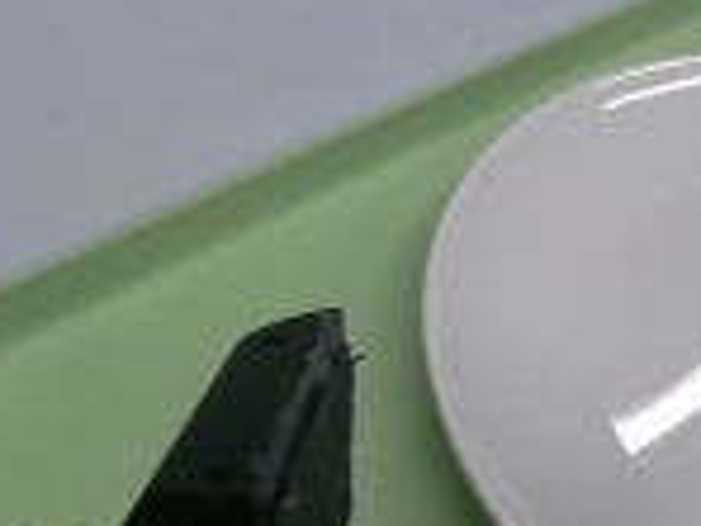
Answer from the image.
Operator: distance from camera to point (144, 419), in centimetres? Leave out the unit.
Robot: 21.9
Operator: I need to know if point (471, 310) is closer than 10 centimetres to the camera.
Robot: no
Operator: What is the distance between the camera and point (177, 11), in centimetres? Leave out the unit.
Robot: 34.0
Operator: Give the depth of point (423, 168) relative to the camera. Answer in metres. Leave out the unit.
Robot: 0.275
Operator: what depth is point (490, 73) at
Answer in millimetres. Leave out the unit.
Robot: 287
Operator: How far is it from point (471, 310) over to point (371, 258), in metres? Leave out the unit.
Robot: 0.034
